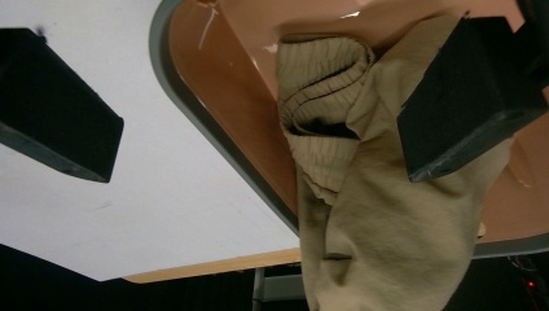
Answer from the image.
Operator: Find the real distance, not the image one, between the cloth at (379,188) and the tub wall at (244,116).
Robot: About 3.7 in.
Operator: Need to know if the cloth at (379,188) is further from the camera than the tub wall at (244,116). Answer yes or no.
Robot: No.
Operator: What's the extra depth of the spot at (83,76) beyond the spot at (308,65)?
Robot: About 1.7 in.
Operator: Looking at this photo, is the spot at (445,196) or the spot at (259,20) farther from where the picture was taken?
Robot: The spot at (259,20).
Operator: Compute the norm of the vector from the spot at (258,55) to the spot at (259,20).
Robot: About 1.0 in.
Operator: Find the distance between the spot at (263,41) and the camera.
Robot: About 7.7 in.
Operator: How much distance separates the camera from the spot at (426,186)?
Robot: About 5.4 in.
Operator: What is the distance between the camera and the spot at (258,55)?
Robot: About 8.0 in.
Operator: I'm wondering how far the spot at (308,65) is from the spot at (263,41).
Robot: About 1.5 in.
